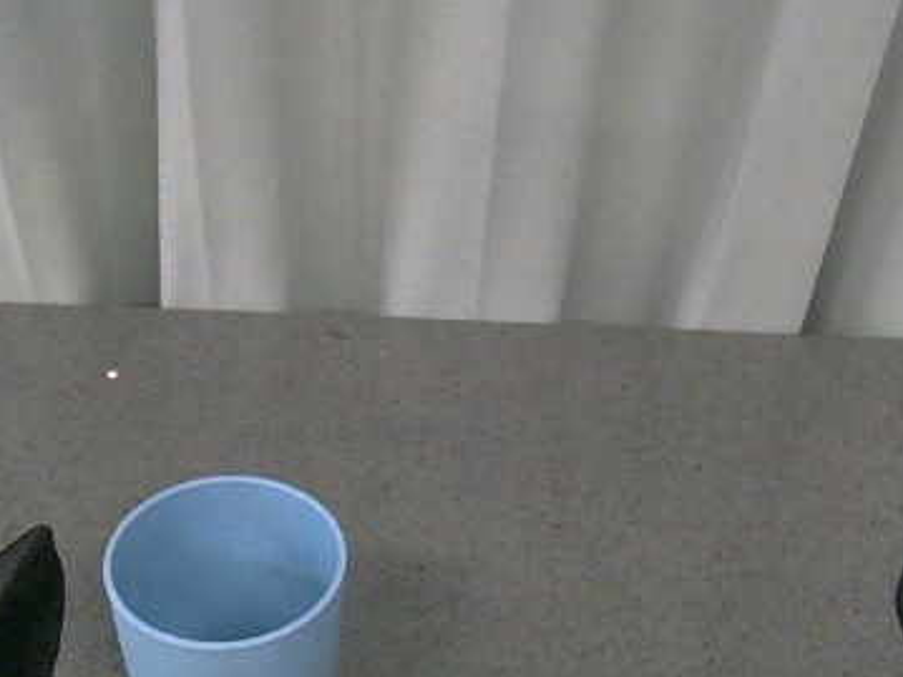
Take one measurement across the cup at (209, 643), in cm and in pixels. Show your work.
Real size ≈ 7.1 cm
Edges: (119, 643), (338, 643)
Size in pixels = 338 - 119 = 219 px
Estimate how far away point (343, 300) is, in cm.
71.1
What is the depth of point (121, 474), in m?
0.531
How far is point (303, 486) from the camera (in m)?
0.526
